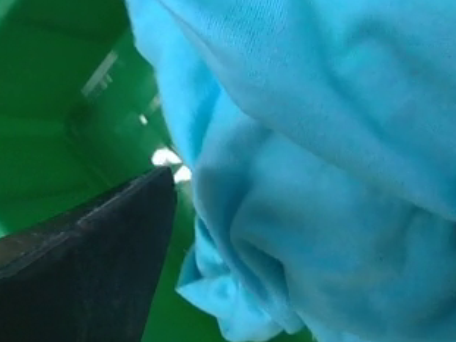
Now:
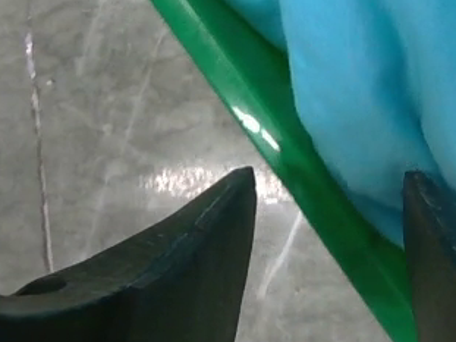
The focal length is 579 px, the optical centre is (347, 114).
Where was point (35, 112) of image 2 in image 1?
out of view
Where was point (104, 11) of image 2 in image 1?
hidden
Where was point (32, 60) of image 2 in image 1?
out of view
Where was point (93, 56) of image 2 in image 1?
out of view
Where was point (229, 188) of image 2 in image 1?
on the gripper
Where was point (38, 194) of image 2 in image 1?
out of view
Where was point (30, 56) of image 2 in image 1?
out of view
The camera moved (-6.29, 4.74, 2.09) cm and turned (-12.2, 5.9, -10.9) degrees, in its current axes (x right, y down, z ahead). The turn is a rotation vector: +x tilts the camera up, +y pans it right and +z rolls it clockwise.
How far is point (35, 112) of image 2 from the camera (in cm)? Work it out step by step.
Same point in image 1: out of view, so can't triangulate
Estimated depth ≈ 24.3 cm
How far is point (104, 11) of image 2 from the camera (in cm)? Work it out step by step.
Same point in image 1: hidden, so can't triangulate
Estimated depth ≈ 23.1 cm
